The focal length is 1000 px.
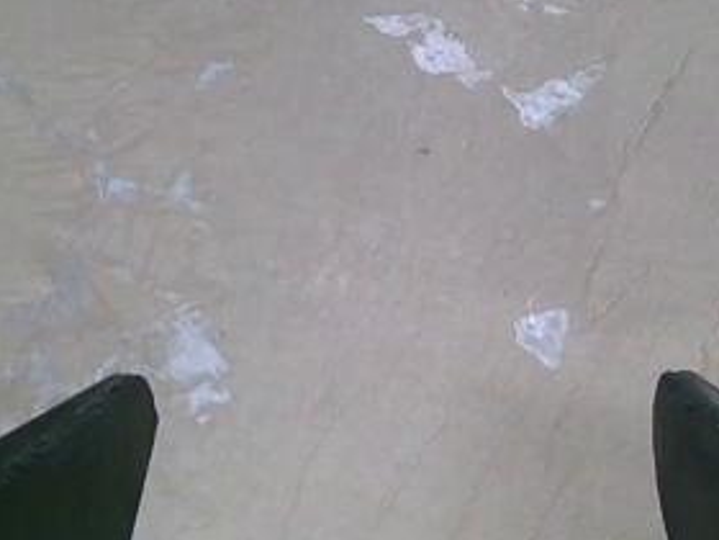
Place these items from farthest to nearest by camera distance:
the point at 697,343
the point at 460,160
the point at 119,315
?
the point at 119,315
the point at 460,160
the point at 697,343

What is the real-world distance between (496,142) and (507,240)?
1.17 inches

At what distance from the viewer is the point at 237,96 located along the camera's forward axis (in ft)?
1.05

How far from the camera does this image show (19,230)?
33.8cm

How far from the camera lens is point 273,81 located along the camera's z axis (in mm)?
318

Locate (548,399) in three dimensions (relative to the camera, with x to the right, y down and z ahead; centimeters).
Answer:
(5.6, 3.8, 29.1)

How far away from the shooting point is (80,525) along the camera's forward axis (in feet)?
0.40

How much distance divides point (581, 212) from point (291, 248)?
90 millimetres

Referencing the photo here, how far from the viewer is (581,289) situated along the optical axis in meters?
0.29

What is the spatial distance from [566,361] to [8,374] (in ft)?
0.59

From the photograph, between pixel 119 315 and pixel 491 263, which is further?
pixel 119 315

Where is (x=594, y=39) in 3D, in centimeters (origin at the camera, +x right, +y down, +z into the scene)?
(7.0, -6.9, 29.2)

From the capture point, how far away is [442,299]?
0.30 meters

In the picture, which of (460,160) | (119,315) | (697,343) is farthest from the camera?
(119,315)

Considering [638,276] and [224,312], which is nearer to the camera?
[638,276]

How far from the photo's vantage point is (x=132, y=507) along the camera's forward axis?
142 mm

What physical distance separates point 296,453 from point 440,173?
9.6cm

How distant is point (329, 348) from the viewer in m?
0.31

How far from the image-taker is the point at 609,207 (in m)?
0.29

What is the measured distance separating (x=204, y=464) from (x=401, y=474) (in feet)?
0.20

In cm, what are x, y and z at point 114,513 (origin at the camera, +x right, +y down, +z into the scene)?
(-3.1, 3.1, 13.4)

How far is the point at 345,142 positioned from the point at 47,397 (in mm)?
126
